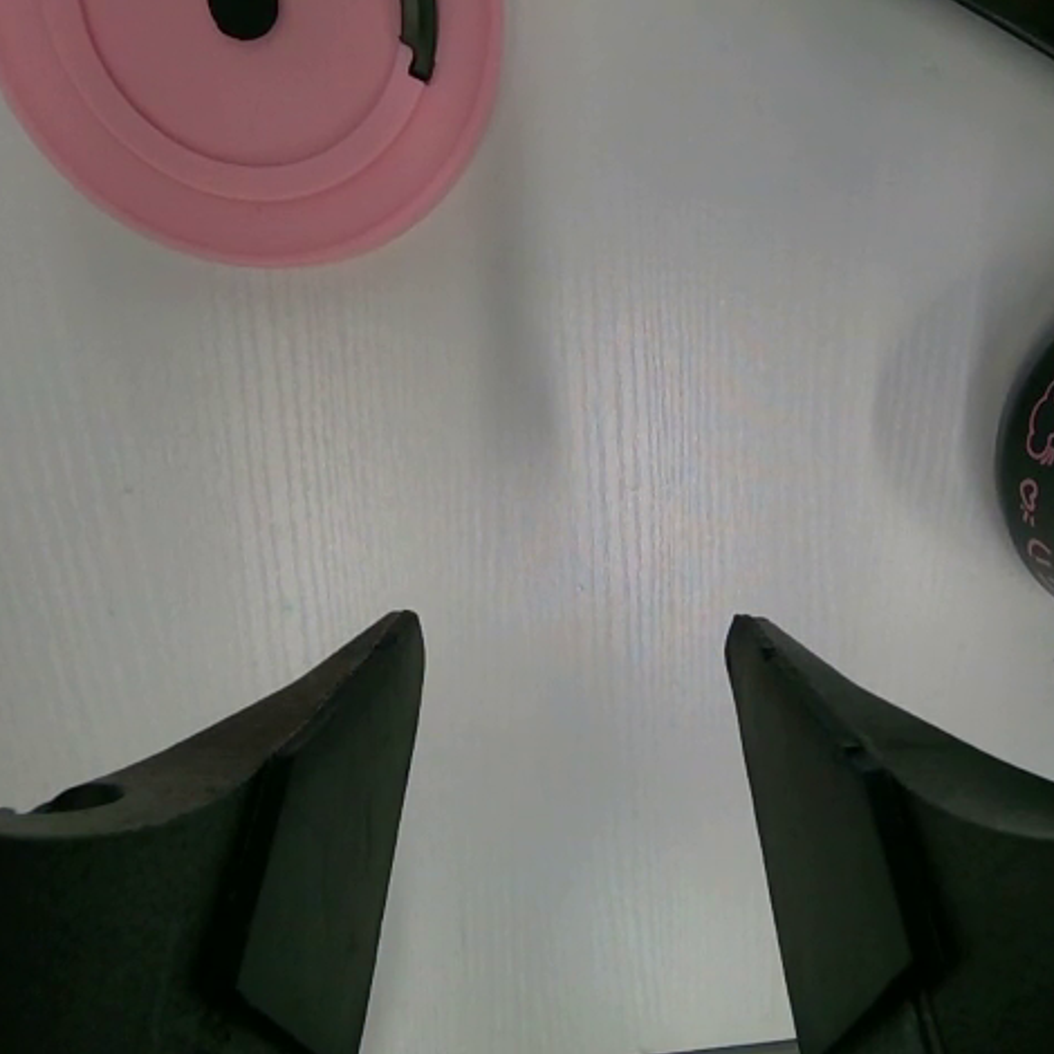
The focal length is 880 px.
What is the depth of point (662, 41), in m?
0.233
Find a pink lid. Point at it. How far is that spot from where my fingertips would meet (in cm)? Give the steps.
Where the fingertips would meet: at (582, 639), depth ≈ 14.9 cm
Pink lid: at (272, 124), depth ≈ 21.4 cm
Ahead = object depth − fingertip depth = 21.4 − 14.9 = 6.5 cm
Right of the fingertips ≈ -7.7 cm
Down from the fingertips ≈ -11.8 cm
Distance = √(ahead² + right² + down²) = √(6.5² + (-7.7)² + (-11.8)²) = 15.5 cm
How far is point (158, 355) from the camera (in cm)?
24.2
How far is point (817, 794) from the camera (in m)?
0.100
